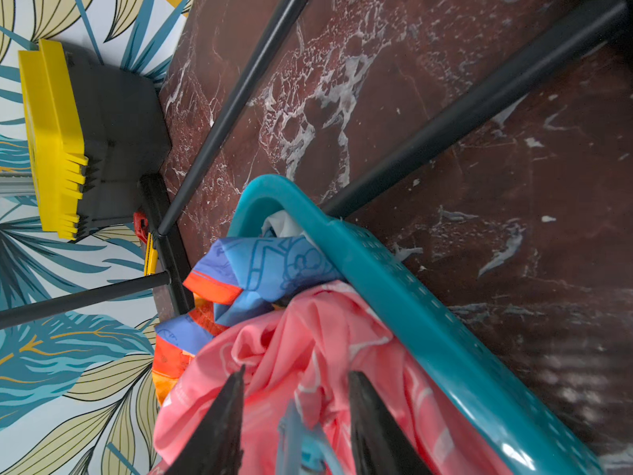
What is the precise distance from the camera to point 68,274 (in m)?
0.59

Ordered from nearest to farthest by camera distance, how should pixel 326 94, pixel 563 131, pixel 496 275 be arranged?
pixel 563 131 → pixel 496 275 → pixel 326 94

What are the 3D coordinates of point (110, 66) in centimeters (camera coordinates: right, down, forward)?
(-35.7, -27.7, 42.8)

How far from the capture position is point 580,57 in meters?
0.14

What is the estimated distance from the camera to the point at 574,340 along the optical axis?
0.16 meters

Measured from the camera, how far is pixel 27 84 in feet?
1.08

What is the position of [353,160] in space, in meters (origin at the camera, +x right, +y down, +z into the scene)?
(0.031, -0.062, 0.232)

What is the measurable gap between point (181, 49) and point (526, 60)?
1.464ft

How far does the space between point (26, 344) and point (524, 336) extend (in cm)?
81.8

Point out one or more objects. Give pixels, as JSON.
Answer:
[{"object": "pink jacket", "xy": [290, 337]}, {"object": "light blue clothespin", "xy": [298, 436]}, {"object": "teal basket", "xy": [393, 279]}]

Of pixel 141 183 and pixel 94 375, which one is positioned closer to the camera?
pixel 141 183

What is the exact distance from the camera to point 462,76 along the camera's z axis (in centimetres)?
17.5

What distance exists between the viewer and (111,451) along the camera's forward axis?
55.4cm

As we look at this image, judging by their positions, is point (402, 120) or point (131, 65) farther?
point (131, 65)

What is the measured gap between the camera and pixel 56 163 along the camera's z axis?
36.2 cm

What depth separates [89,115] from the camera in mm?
361

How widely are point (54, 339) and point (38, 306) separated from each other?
0.32 meters

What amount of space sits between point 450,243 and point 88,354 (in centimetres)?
76.5
